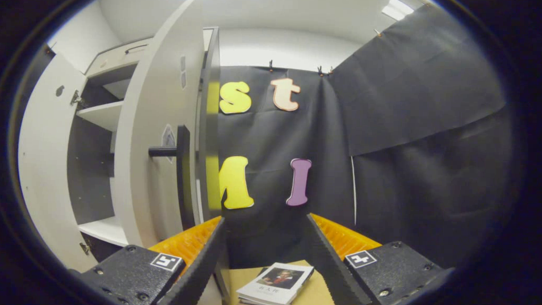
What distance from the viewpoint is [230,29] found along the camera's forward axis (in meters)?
1.23

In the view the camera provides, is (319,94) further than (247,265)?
Yes

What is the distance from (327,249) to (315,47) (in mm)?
1778

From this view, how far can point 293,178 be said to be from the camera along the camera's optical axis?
0.88m

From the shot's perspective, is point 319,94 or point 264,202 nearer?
point 264,202

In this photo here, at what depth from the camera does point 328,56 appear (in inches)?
50.82

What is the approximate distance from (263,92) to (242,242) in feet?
3.24

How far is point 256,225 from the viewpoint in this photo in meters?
0.78

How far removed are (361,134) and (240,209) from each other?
803mm

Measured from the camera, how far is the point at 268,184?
827 millimetres

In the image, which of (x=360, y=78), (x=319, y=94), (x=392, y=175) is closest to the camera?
(x=392, y=175)

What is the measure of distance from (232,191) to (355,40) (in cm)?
241.8

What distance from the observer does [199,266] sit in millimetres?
71

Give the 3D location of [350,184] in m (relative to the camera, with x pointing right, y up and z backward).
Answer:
(0.478, -0.213, -0.918)

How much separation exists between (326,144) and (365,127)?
0.864ft

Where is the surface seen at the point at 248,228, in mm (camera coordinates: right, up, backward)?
(-107, -436, -764)

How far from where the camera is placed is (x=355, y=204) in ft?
2.94

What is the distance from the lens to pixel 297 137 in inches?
36.77

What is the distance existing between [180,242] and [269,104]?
0.98 metres

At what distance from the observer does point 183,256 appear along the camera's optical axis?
2.92 inches

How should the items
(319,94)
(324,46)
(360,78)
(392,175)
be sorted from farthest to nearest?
(324,46) → (319,94) → (360,78) → (392,175)

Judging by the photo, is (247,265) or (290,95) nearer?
(247,265)

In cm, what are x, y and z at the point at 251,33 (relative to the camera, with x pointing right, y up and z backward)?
(-16.3, 131.0, -125.0)
